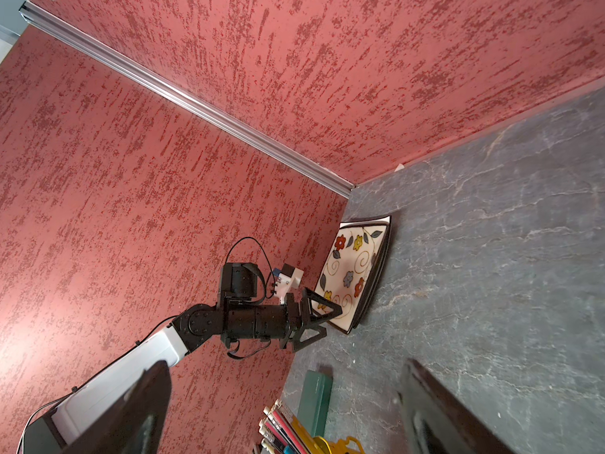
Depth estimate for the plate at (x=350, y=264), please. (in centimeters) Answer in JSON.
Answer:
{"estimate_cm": 60.8}
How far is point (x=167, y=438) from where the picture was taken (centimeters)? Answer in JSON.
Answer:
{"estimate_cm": 64.3}
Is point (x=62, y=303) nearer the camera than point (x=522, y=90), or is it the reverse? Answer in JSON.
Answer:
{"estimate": "point (x=522, y=90)"}
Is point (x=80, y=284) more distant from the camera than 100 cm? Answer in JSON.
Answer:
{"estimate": false}
